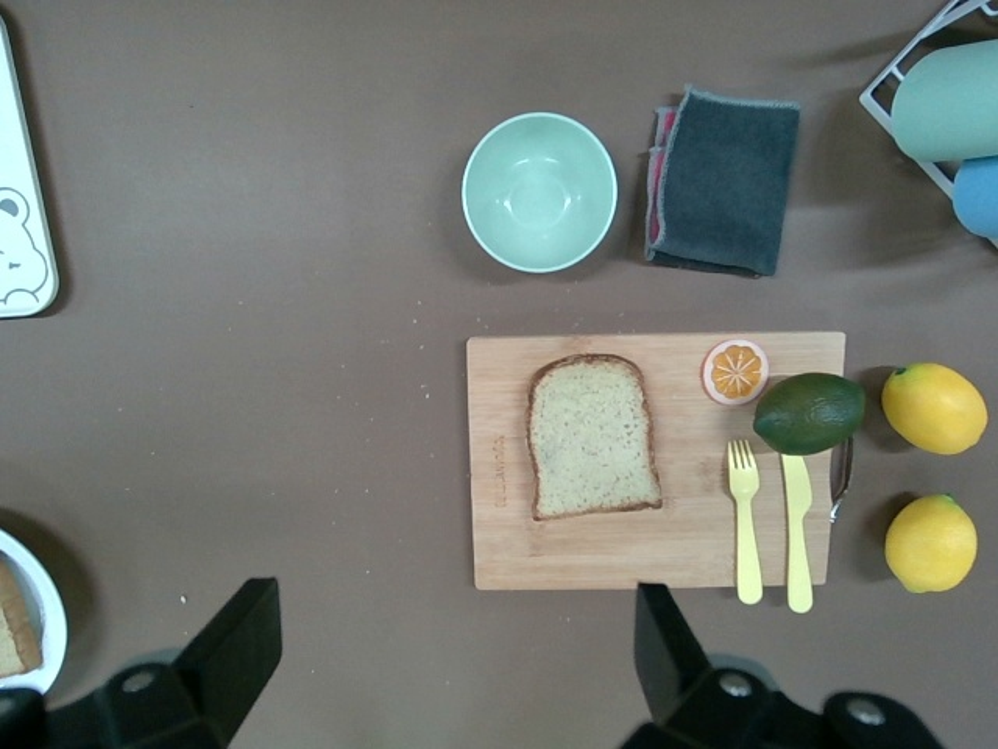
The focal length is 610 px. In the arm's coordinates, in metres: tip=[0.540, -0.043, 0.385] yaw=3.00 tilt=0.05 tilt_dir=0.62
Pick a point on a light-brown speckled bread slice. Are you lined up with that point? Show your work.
Light-brown speckled bread slice: pixel (587, 404)
Going straight down, the gripper lands at: (500, 381)
Error right in the picture: about 0.076 m
Error up in the picture: about -0.022 m
Picture right, in the arm's axes = (cos(yaw), sin(yaw)) = (cos(3.00), sin(3.00)) = (-0.990, 0.141)
Picture up, in the arm's axes = (-sin(yaw), cos(yaw)) = (-0.141, -0.990)
Move = error right * picture right + error up * picture up = 0.076 * (-0.990, 0.141) + (-0.022) * (-0.141, -0.990) = (-0.072, 0.032) m
Target = tip + move = (0.540, -0.043) + (-0.072, 0.032) = (0.468, -0.011) m
Length of the move = sqrt((-0.072)^2 + 0.032^2) = 0.079 m
Lined up (within 0.02 m)? 0.079 >= 0.02, so no
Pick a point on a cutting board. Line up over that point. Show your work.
Cutting board: pixel (677, 545)
Going straight down, the gripper lands at: (500, 381)
Error right in the picture: about 0.161 m
Error up in the picture: about -0.155 m
Picture right, in the arm's axes = (cos(yaw), sin(yaw)) = (cos(3.00), sin(3.00)) = (-0.990, 0.141)
Picture up, in the arm's axes = (-sin(yaw), cos(yaw)) = (-0.141, -0.990)
Move = error right * picture right + error up * picture up = 0.161 * (-0.990, 0.141) + (-0.155) * (-0.141, -0.990) = (-0.138, 0.176) m
Target = tip + move = (0.540, -0.043) + (-0.138, 0.176) = (0.402, 0.133) m
Length of the move = sqrt((-0.138)^2 + 0.176^2) = 0.224 m
Lined up to begin with (within 0.02 m)? 0.224 >= 0.02, so no
